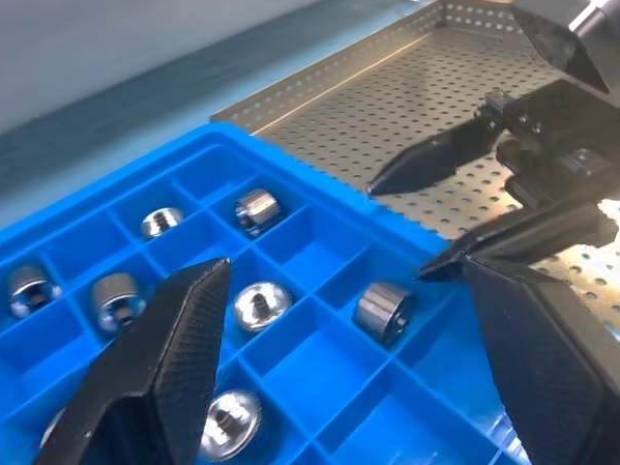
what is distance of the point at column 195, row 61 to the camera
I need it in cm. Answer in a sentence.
The point at column 195, row 61 has a depth from the camera of 59.2 cm.
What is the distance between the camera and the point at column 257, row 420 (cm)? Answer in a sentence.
From where the picture was taken, the point at column 257, row 420 is about 18.8 cm away.
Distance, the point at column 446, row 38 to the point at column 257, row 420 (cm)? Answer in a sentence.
Measured point to point, the point at column 446, row 38 and the point at column 257, row 420 are 55.5 cm apart.
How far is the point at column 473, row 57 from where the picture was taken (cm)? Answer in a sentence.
The range from the camera to the point at column 473, row 57 is 50.5 cm.
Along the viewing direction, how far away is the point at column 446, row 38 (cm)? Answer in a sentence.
The point at column 446, row 38 is at a depth of 55.7 cm.
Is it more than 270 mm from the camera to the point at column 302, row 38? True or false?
True.
